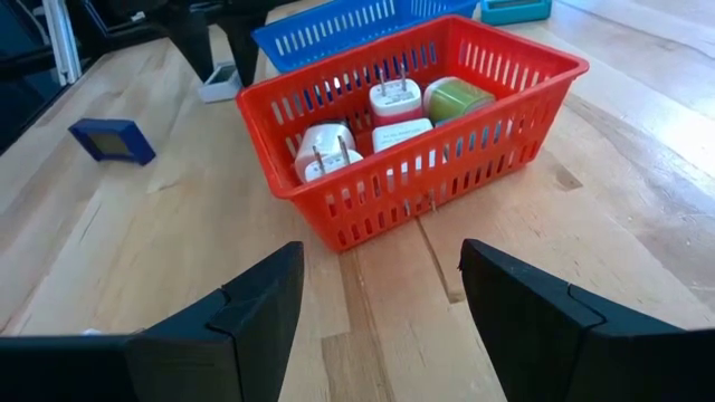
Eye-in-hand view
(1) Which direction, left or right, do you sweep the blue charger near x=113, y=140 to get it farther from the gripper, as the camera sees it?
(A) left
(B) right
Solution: A
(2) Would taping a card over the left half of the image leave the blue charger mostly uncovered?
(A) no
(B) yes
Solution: A
